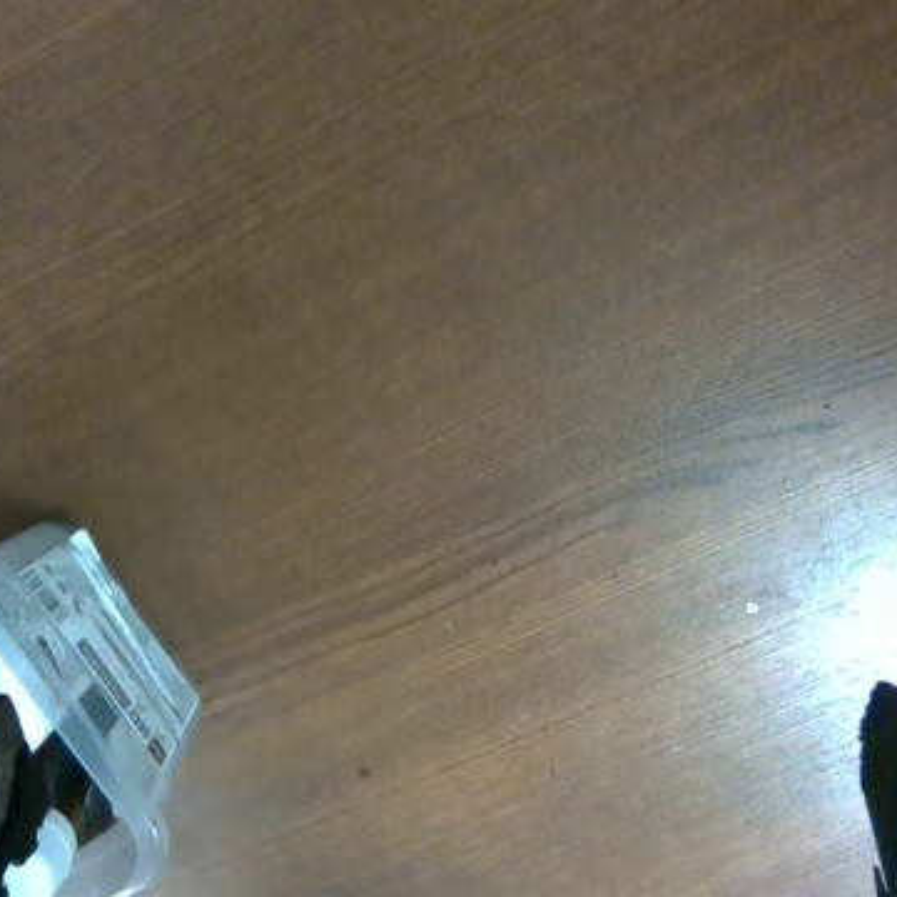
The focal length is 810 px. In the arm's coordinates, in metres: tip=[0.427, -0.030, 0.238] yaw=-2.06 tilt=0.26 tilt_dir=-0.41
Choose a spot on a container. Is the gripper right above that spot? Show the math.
Container: at (41, 639)
Going straight down, the gripper lands at: (428, 428)
Gap right in the picture ≈ -0.127 m
Gap up in the picture ≈ -0.060 m
Picture right, in the arm's axes = (cos(yaw), sin(yaw)) = (cos(-2.06), sin(-2.06)) = (-0.470, -0.883)
Picture up, in the arm's axes = (-sin(yaw), cos(yaw)) = (0.883, -0.470)
Move = gap right * picture right + gap up * picture up = -0.127 * (-0.470, -0.883) + (-0.060) * (0.883, -0.470) = (0.007, 0.140) m
New position = tip + move = (0.427, -0.030) + (0.007, 0.140) = (0.434, 0.110) m
Length of the move = sqrt(0.007^2 + 0.140^2) = 0.140 m
Lined up (within 0.02 m)? 0.140 >= 0.02, so no
